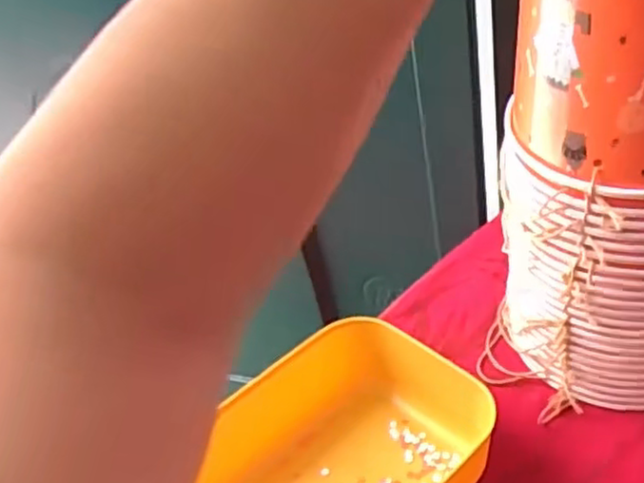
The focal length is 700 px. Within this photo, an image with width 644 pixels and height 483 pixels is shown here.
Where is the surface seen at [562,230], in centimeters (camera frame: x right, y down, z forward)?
(13.3, -0.6, 37.7)

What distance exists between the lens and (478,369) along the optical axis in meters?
0.490

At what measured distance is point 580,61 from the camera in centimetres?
32.7

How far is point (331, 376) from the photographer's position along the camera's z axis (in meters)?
0.470

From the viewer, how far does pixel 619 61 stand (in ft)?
1.022

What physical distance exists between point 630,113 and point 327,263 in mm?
547

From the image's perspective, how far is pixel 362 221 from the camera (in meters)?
0.811

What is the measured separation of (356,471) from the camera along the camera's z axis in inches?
17.52

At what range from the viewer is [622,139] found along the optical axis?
0.325 metres

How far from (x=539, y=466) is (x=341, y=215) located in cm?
44.9

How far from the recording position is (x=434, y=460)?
0.437 metres

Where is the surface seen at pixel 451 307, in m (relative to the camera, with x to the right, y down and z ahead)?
(0.103, 0.053, 0.550)

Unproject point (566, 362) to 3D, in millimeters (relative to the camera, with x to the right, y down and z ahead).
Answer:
(159, 79, 434)

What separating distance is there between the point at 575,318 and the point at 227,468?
0.231 meters

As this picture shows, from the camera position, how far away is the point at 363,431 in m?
0.468
